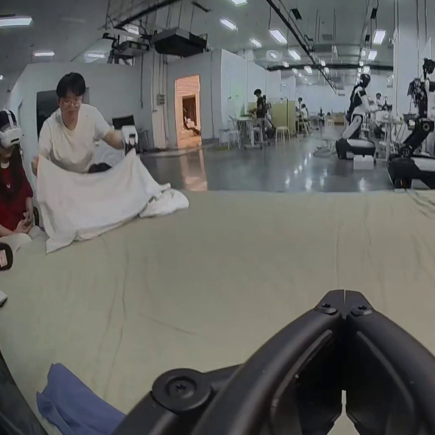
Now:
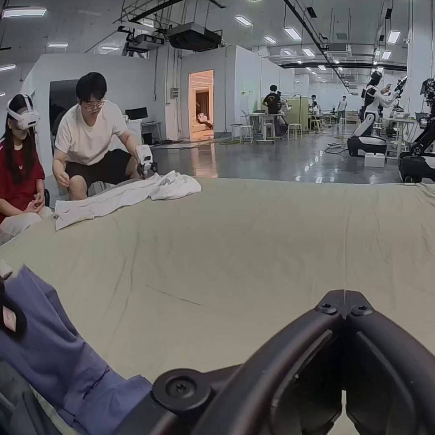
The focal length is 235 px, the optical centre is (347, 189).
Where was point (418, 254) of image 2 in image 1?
[411, 268]
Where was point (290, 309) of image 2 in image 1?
hidden
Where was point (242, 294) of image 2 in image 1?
[236, 320]
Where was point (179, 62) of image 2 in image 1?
[165, 67]
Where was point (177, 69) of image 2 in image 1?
[163, 75]
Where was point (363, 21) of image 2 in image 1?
[348, 21]
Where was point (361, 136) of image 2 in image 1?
[349, 138]
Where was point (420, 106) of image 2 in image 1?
[407, 107]
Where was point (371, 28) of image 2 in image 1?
[356, 29]
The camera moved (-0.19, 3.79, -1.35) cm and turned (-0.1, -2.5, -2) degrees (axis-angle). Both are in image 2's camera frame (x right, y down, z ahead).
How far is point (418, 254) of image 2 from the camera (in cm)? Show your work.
Match in image 1: (411, 268)
Lens distortion: too large to triangulate
Estimated depth ≈ 53.6 cm
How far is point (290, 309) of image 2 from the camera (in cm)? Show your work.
Match in image 1: hidden, so can't triangulate
Estimated depth ≈ 36.1 cm
